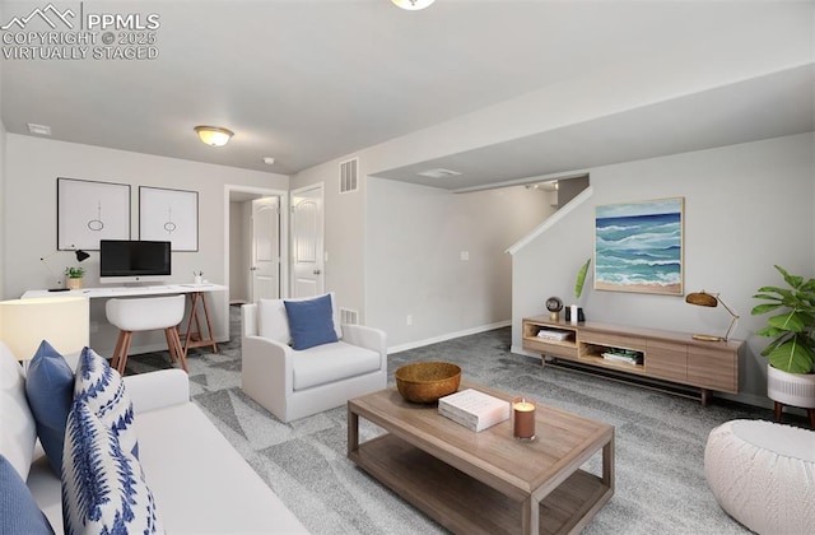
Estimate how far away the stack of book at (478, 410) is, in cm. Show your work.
Endpoints: (442, 397), (505, 420)
Actual size ~ 32.2 cm
Size in pixels = sqrt((505 - 442)**2 + (420 - 397)**2) = 67 px
Focal length ~ 390 px
Depth = focal length * actual size / size in pixels = 390 * 32.2 / 67 = 187.4 cm
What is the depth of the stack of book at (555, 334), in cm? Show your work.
Endpoints: (537, 333), (570, 337)
Actual size ~ 34.0 cm
Size in pixels = sqrt((570 - 537)**2 + (337 - 333)**2) = 33 px
Depth = focal length * actual size / size in pixels = 390 * 34.0 / 33 = 401.8 cm
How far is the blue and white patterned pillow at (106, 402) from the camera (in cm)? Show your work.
Endpoints: (84, 348), (138, 458)
Actual size ~ 41.1 cm
Size in pixels = sqrt((138 - 84)**2 + (458 - 348)**2) = 123 px
Depth = focal length * actual size / size in pixels = 390 * 41.1 / 123 = 130.3 cm
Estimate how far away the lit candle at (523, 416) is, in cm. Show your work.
Endpoints: (523, 398), (523, 439)
Actual size ~ 17.5 cm
Size in pixels = 439 - 398 = 41 px
Depth = focal length * actual size / size in pixels = 390 * 17.5 / 41 = 166.5 cm
